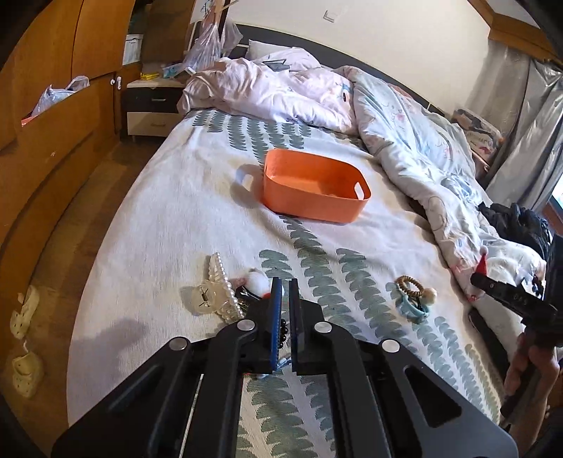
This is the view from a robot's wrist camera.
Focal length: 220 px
### Which lies at the greater depth: the pearl clip at (220, 278) or the crumpled quilt at (404, 140)?
The crumpled quilt.

### How far does the camera sit from the point at (342, 339)?
0.063m.

### Looking at this photo, what's the depth of the orange basket at (310, 206)?
0.366m.

